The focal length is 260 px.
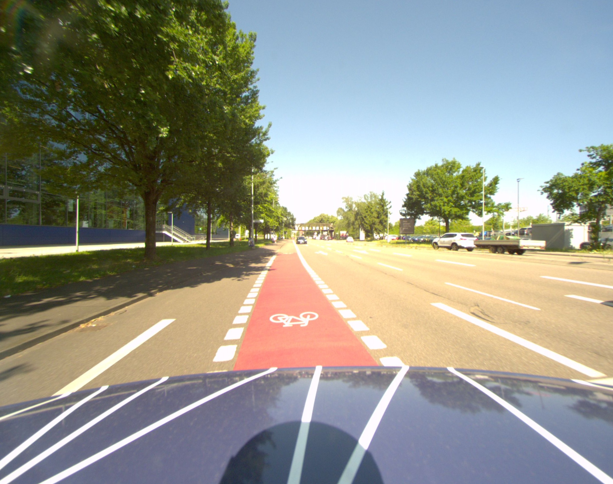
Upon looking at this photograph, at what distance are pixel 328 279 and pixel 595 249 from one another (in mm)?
25311

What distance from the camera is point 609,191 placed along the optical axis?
17461mm

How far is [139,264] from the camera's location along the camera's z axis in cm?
1391

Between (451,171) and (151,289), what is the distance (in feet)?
143

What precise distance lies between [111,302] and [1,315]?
1790mm

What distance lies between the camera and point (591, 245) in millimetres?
20206

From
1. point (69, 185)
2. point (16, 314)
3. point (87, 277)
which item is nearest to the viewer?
point (16, 314)

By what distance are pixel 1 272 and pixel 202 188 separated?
32.2ft

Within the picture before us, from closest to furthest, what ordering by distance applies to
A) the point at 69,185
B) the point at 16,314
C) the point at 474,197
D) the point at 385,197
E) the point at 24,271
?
the point at 16,314 → the point at 24,271 → the point at 69,185 → the point at 474,197 → the point at 385,197

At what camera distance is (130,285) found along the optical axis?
9.02 metres

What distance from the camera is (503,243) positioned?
18.5m

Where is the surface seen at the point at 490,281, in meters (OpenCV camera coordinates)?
(6.15, 1.31, 8.21)

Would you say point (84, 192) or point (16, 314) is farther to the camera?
point (84, 192)

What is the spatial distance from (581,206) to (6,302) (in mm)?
35404

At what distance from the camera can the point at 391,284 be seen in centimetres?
819

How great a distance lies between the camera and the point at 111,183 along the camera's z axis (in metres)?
17.6

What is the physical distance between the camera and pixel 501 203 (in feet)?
116

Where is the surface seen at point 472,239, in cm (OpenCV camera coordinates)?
(1477, -27, 2193)

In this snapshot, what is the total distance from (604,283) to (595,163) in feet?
66.9

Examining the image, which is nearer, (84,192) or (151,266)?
(151,266)

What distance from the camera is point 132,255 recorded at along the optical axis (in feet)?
61.8

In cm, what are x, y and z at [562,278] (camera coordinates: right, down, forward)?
(868, 124, 821)
